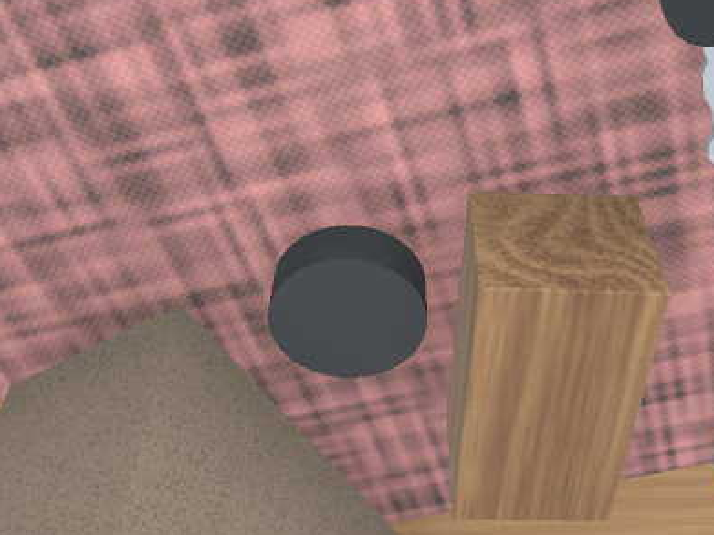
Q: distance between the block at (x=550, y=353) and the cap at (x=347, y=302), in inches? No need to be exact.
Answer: 2 in
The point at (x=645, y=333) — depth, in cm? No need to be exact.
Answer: 18 cm
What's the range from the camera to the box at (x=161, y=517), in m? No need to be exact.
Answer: 0.19 m
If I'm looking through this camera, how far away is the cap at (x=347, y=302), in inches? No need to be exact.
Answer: 8 in
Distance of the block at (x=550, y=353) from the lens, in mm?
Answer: 188 mm
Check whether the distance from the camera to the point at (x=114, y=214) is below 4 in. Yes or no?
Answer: no
